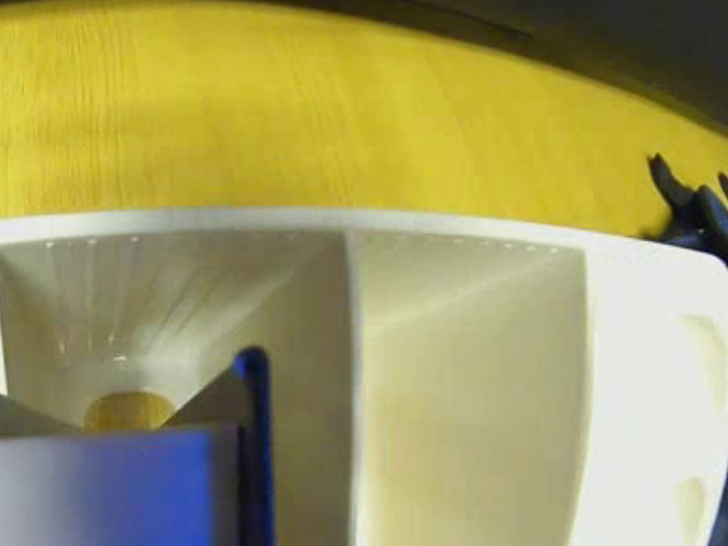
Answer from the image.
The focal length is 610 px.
Q: Length of the straight line joining the spot at (19, 68) and the spot at (128, 79), in inches?
A: 2.6
Q: Length of the straight line joining the spot at (427, 27) and the spot at (193, 505), in inches?
A: 20.1
Q: Length of the straight line joining the spot at (257, 163) and the spot at (40, 496), in inches?
A: 12.5
Q: Can you tell me which is farther away, the spot at (128, 79) or the spot at (427, 27)?
A: spot at (427, 27)
Q: Is it the spot at (19, 68) or the spot at (126, 518) that's farther from the camera?
A: spot at (19, 68)
Q: How far does the spot at (257, 163) lie from the point of view of this shot, in inches?
A: 13.8
